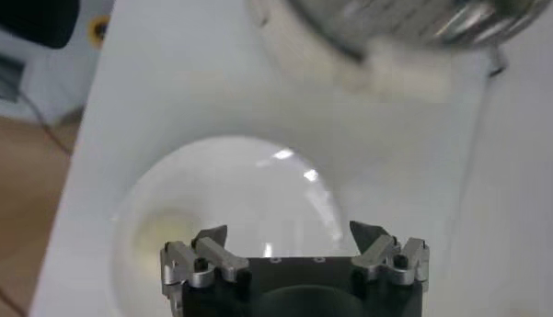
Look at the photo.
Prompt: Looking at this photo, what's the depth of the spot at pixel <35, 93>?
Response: about 83.5 cm

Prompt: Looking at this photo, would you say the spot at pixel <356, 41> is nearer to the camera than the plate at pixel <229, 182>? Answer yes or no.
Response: yes

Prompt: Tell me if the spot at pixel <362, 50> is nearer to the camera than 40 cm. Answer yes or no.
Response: yes

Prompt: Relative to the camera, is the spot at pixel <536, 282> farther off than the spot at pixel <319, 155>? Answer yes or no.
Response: yes

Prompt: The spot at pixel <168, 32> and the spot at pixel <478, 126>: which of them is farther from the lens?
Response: the spot at pixel <478, 126>

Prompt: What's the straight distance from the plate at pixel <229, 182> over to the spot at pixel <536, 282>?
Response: about 59.8 cm

